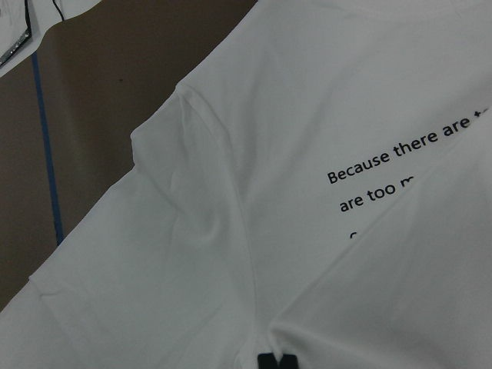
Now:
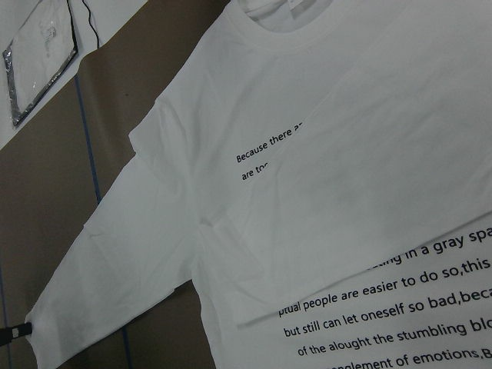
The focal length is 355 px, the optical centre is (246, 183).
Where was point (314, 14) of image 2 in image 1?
out of view
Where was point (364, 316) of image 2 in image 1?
out of view
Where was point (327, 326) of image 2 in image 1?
out of view
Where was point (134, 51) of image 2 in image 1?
[137, 18]
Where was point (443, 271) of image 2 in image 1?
out of view
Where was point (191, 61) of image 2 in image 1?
[239, 31]
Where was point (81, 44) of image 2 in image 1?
[36, 26]
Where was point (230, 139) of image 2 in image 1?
[315, 146]
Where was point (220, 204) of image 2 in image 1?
[297, 250]
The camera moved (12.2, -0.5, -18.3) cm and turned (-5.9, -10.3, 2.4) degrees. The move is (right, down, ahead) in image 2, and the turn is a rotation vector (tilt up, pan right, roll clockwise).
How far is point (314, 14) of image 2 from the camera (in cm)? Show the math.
Same point in image 1: out of view, so can't triangulate
Depth by eye ≈ 39.0 cm
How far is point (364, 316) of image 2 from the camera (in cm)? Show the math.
Same point in image 1: out of view, so can't triangulate
Depth by eye ≈ 33.8 cm
